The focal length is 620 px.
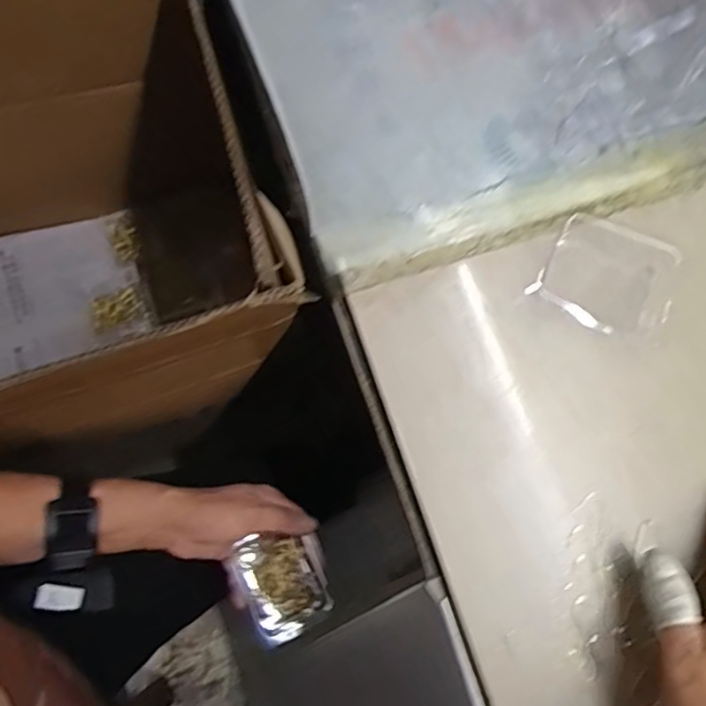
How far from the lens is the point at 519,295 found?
39.9 centimetres

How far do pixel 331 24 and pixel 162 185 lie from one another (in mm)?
428

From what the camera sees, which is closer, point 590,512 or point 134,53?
point 590,512

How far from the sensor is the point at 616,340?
0.394m

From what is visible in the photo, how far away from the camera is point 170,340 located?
1.363 ft

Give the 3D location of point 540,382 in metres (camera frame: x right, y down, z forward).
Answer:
(0.117, 0.018, 0.388)

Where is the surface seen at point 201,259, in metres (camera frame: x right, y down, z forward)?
(-0.196, -0.121, 0.805)

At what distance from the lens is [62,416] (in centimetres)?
49.3

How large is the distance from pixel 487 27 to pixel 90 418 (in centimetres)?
43.8

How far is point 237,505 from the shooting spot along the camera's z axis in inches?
19.27

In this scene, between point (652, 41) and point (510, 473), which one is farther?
point (652, 41)

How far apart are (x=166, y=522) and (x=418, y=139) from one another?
0.339 metres

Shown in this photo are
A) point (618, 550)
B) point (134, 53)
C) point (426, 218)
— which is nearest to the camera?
point (618, 550)

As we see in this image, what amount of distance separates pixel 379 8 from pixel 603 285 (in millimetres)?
250

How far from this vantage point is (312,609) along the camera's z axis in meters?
0.518

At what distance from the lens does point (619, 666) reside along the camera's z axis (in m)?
0.350

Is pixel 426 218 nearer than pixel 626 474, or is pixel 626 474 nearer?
pixel 626 474

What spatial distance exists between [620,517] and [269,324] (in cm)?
26.8

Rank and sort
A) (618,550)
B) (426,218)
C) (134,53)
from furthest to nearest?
1. (134,53)
2. (426,218)
3. (618,550)

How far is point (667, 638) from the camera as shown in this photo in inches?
12.23

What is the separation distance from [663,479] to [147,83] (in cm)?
59.0

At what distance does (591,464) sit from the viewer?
14.83 inches

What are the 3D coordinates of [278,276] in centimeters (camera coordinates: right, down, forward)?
(-5.1, -5.2, 42.4)
